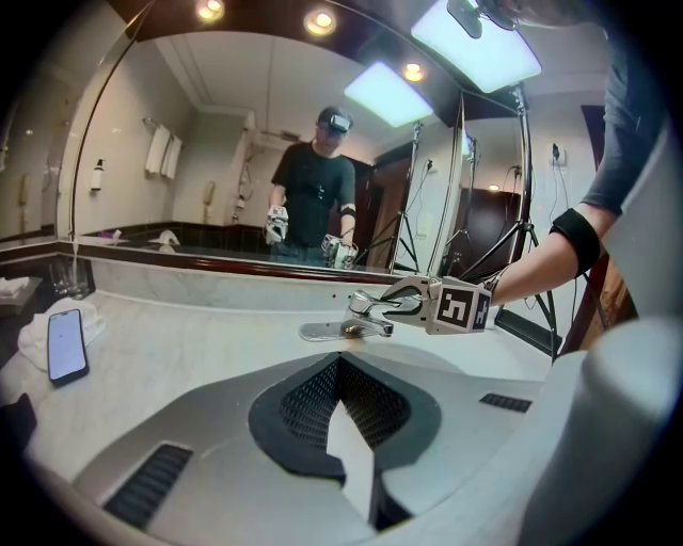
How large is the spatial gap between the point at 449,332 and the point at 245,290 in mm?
424

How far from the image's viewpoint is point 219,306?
34.6cm

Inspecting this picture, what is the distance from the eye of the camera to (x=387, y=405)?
2.39 inches

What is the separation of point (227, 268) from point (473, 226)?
113.7 centimetres

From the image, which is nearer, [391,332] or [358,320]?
[391,332]

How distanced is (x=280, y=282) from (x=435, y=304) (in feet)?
1.133

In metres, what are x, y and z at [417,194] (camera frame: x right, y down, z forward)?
(0.577, -0.555, 1.010)

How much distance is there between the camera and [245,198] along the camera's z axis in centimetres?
170.3

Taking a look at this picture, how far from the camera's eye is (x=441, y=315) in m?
0.216

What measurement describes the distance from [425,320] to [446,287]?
83 mm

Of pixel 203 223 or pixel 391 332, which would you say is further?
pixel 203 223

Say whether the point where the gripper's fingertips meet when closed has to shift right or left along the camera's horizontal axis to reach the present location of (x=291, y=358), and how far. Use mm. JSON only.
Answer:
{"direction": "left", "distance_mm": 93}

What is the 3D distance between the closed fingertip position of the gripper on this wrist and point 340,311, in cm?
38.5

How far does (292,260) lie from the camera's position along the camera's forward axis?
3.475 feet

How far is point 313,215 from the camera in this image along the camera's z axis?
0.997 meters

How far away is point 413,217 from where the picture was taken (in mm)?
1043

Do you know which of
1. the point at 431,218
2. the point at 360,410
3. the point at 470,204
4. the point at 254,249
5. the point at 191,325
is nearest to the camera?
the point at 360,410

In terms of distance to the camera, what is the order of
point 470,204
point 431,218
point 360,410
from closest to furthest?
1. point 360,410
2. point 470,204
3. point 431,218

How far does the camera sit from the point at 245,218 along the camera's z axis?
5.830 ft

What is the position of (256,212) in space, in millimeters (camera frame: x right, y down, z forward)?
(-1006, -744, 1820)

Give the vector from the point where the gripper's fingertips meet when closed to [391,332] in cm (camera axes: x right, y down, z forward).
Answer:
(9.7, 6.4, 18.2)

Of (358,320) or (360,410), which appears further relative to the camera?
(358,320)

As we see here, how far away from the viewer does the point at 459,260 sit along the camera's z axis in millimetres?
813

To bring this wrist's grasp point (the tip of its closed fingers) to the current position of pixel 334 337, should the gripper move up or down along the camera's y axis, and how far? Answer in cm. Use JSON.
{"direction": "down", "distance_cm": 10.3}

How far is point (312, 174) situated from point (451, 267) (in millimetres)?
1024

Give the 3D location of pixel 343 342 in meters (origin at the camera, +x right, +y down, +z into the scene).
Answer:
(0.014, 0.167, 0.357)

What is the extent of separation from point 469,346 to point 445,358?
151mm
